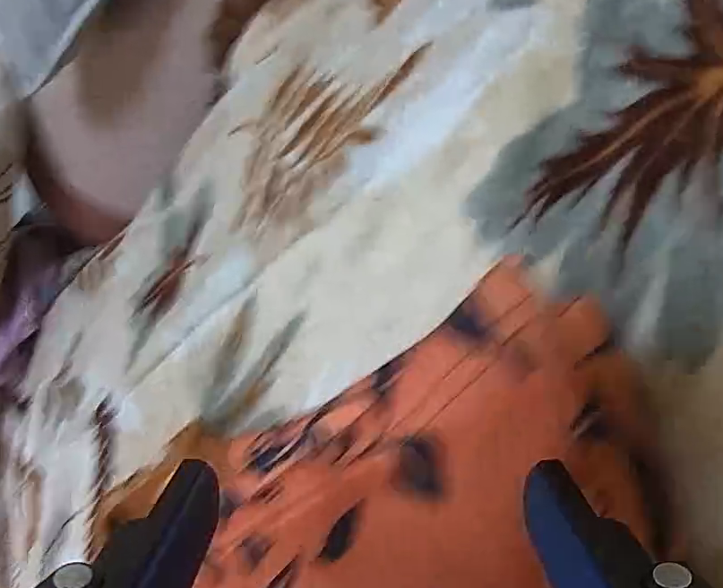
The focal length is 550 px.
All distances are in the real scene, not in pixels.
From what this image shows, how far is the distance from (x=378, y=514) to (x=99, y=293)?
497 mm

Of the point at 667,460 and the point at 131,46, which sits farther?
the point at 131,46

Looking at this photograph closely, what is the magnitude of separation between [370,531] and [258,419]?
11.8 cm

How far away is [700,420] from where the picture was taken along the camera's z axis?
12.3 centimetres

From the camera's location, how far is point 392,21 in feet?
0.997

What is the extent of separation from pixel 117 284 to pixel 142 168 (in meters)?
0.123

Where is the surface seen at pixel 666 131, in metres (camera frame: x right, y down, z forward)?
(0.099, -0.054, 0.155)

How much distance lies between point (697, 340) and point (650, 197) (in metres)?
0.049

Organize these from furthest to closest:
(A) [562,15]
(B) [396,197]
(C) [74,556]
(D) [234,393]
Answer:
(C) [74,556]
(D) [234,393]
(B) [396,197]
(A) [562,15]

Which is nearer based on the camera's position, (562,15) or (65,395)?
(562,15)

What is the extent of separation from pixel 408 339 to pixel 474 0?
0.575 feet

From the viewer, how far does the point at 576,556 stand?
0.268 feet

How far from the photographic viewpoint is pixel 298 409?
24.9 centimetres

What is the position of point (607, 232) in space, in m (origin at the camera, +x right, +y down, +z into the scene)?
(0.079, -0.020, 0.163)

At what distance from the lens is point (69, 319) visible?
23.59 inches

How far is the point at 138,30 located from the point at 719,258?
1.611 ft

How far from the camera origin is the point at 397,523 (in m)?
0.160

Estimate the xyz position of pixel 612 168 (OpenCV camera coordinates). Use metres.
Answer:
(0.084, -0.043, 0.168)

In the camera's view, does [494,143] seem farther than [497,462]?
Yes

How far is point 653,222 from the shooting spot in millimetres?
151

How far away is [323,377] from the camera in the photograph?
0.245m

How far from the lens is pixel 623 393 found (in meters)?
0.128

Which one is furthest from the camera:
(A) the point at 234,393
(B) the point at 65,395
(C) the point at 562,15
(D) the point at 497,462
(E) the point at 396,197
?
(B) the point at 65,395
